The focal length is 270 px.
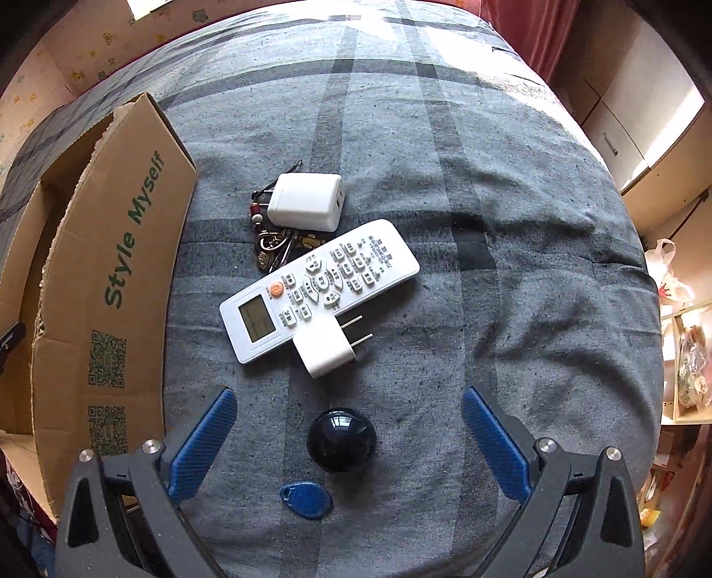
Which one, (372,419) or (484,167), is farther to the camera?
(484,167)

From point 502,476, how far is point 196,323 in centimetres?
20.5

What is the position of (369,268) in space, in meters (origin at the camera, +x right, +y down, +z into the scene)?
(0.012, -0.025, 0.172)

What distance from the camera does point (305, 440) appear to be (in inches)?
6.22

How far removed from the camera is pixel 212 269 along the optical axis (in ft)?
0.63

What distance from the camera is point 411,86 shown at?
0.817 feet

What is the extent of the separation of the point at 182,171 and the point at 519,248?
295 mm

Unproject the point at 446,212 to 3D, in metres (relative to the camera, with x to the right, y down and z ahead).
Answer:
(0.073, -0.074, 0.193)

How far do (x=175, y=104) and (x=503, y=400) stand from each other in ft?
1.83

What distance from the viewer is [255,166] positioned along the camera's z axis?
0.22 m

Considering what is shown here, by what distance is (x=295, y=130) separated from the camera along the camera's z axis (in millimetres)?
230

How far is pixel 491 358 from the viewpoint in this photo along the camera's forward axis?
0.535ft

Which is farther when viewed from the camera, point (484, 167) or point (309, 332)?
point (484, 167)

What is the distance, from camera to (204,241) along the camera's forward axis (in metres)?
0.20

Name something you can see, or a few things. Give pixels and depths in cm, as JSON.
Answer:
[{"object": "box", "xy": [120, 267], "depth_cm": 12.8}, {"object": "small white plug", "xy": [332, 347], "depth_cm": 15.5}, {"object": "white remote", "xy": [318, 289], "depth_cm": 17.2}, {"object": "white charger block", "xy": [307, 202], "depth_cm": 18.3}, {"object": "blue key fob", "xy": [307, 500], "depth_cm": 14.2}, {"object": "dark blue ball", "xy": [341, 439], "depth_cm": 12.7}]

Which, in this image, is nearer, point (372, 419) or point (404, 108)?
point (372, 419)

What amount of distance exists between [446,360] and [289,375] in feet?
0.34

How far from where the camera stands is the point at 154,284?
16.6cm
